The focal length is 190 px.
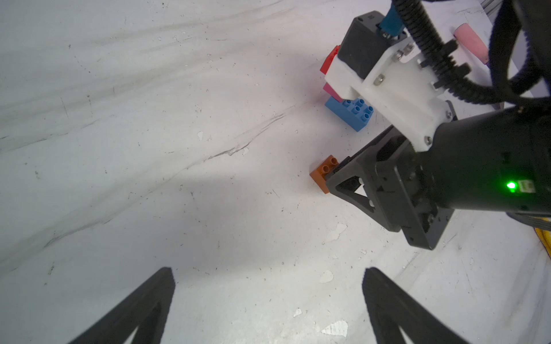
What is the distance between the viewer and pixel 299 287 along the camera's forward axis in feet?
0.66

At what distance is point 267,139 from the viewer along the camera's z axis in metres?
0.25

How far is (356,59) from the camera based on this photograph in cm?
14.8

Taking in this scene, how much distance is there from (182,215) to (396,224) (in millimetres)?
196

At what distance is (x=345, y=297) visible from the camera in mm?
210

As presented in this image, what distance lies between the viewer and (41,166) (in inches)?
7.14

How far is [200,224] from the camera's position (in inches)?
7.81

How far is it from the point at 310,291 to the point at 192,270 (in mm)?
122

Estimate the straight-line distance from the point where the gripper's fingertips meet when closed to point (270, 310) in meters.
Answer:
0.12

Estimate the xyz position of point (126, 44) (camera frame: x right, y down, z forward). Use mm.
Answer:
(-181, -147, 242)

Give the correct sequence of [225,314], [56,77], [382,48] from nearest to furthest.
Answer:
[382,48], [225,314], [56,77]

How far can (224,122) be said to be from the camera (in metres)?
0.24

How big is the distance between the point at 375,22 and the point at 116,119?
0.849 ft

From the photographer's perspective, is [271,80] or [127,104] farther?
[271,80]

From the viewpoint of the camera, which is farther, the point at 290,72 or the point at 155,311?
the point at 290,72

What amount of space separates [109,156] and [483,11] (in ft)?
3.06

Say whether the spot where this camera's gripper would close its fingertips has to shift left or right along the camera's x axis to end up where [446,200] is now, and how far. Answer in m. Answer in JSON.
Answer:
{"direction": "right", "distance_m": 0.125}

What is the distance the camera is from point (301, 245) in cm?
21.6

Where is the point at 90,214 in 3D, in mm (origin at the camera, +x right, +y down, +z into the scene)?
(-167, 39, 179)

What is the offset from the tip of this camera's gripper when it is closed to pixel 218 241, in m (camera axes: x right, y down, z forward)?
(-0.054, 0.019, 0.102)

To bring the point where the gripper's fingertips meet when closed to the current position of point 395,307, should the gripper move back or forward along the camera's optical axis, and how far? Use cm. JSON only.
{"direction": "back", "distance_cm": 2.2}

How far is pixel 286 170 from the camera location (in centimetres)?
24.0

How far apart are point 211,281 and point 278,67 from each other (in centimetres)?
27.3

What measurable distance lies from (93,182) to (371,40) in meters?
0.27

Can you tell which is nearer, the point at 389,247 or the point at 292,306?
the point at 292,306

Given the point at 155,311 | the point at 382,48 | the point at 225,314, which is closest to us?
the point at 155,311

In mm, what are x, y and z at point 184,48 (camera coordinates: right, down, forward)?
(-116, -154, 261)
